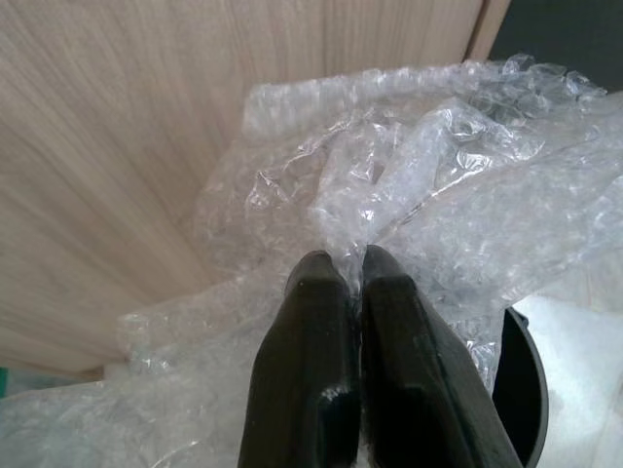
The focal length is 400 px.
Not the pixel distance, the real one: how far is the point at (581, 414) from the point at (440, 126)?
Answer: approximately 797 mm
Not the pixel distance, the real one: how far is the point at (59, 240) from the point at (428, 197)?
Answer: approximately 303 mm
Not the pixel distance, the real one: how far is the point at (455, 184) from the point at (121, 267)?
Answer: approximately 348 mm
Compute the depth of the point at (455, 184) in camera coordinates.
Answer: approximately 111 mm
